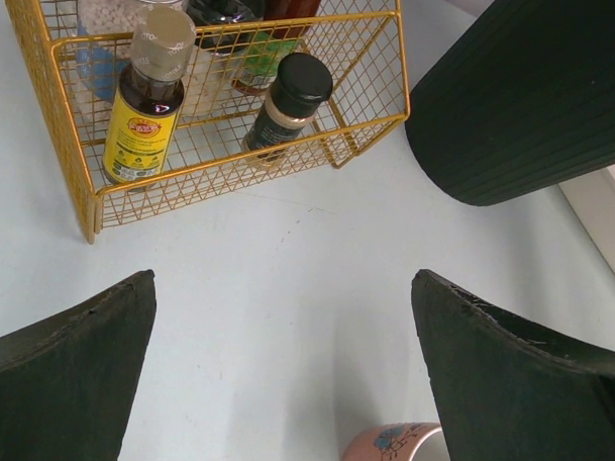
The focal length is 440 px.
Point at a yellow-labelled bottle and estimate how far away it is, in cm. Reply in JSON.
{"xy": [149, 96], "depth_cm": 24.1}
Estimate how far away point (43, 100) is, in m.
0.328
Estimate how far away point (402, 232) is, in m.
0.473
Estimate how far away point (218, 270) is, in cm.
38.0
